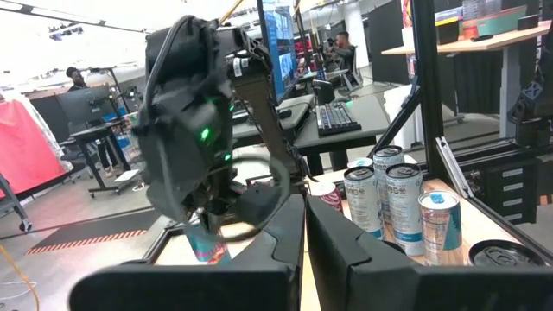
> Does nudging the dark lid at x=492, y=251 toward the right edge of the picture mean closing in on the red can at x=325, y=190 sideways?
No
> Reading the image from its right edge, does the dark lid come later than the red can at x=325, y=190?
No
